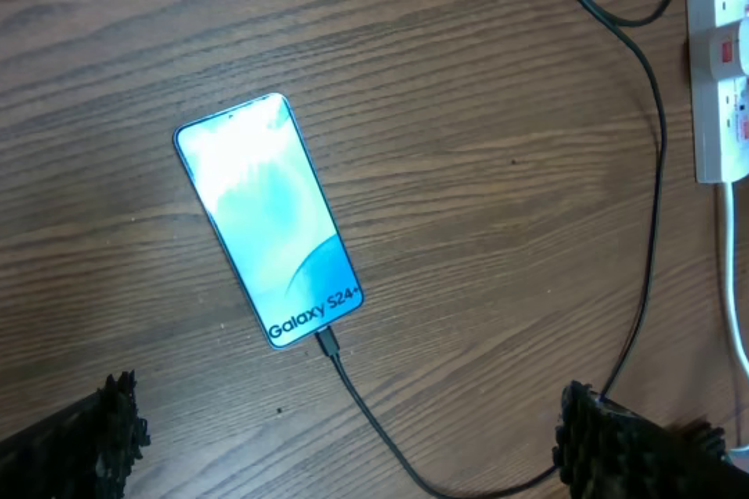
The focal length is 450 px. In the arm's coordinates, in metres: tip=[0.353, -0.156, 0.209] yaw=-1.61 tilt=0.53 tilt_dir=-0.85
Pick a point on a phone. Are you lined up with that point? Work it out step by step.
Phone: at (242, 147)
Spot straight below the gripper: (219, 268)
Offset right in the picture ≈ 0.013 m
Offset up in the picture ≈ 0.079 m
Picture right, in the arm's axes = (cos(yaw), sin(yaw)) = (cos(-1.61), sin(-1.61)) = (-0.039, -0.999)
Picture up, in the arm's axes = (-sin(yaw), cos(yaw)) = (0.999, -0.039)
Move = offset right · picture right + offset up · picture up = 0.013 · (-0.039, -0.999) + 0.079 · (0.999, -0.039) = (0.078, -0.016) m
Target = tip + move = (0.353, -0.156) + (0.078, -0.016) = (0.431, -0.172) m
Distance to move = √(0.078² + (-0.016)²) = 0.080 m
Lined up (within 0.02 m)? 0.080 ≥ 0.02, so no
